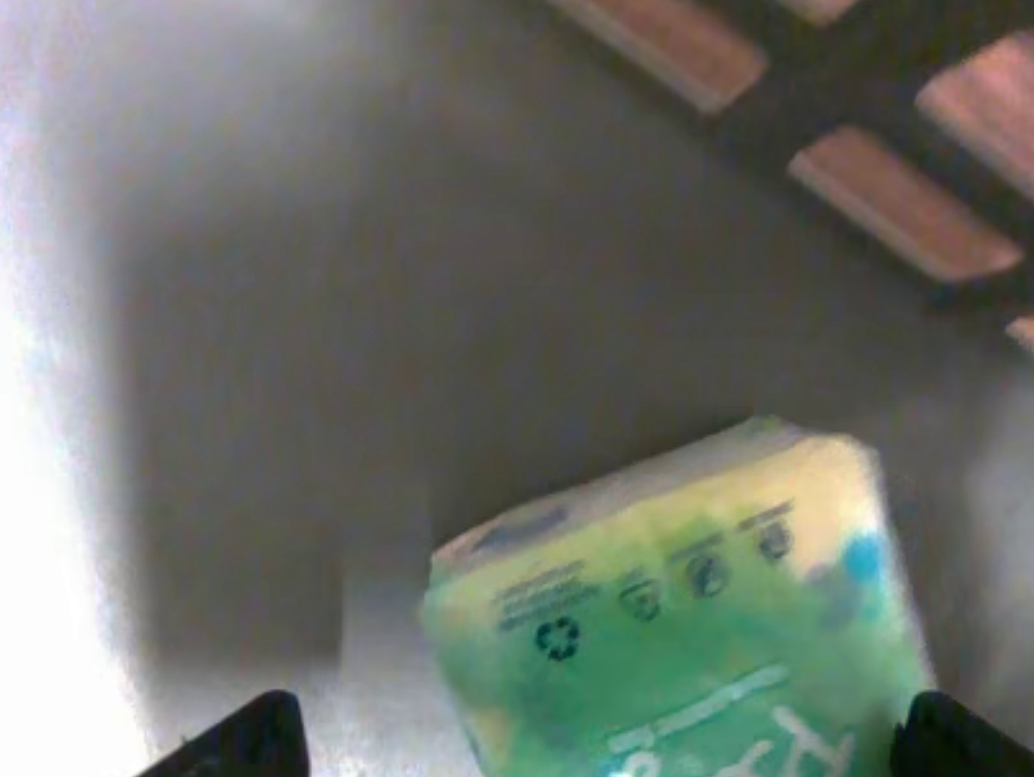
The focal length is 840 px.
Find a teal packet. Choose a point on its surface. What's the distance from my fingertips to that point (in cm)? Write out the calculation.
Where the fingertips would meet: at (585, 741), depth ≈ 9.5 cm
Teal packet: at (672, 626), depth ≈ 9.3 cm
Ahead = object depth - fingertip depth = 9.3 - 9.5 = -0.2 cm
Right of the fingertips ≈ 1.0 cm
Down from the fingertips ≈ -1.4 cm
Distance = sqrt(ahead^2 + right^2 + down^2) = sqrt((-0.2)^2 + 1.0^2 + (-1.4)^2) = 1.7 cm
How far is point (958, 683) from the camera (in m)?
0.126
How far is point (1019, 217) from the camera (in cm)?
8.6
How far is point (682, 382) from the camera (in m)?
0.114
